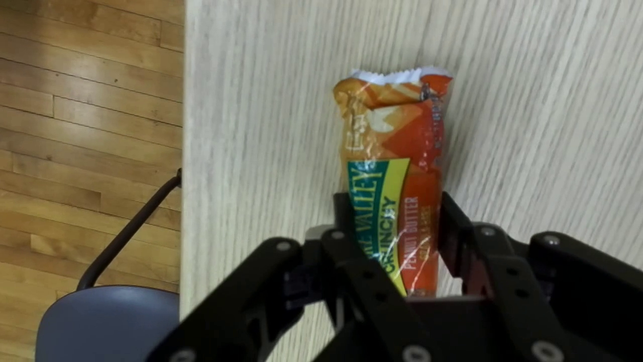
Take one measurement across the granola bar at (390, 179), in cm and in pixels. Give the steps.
Real size ≈ 4.0 cm
Opposite edges: (343, 176), (441, 183)
Size in pixels = √((441 - 343)² + (183 - 176)²) = 98 px
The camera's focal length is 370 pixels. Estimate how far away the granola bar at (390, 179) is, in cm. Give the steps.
Depth = focal length × real size / size in pixels = 370 × 4.0 / 98 = 15.1 cm
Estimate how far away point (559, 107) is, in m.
0.160
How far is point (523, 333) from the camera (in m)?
0.075
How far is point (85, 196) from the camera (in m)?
1.118
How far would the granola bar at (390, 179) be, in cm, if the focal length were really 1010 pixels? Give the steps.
Depth = focal length × real size / size in pixels = 1010 × 4.0 / 98 = 41.2 cm
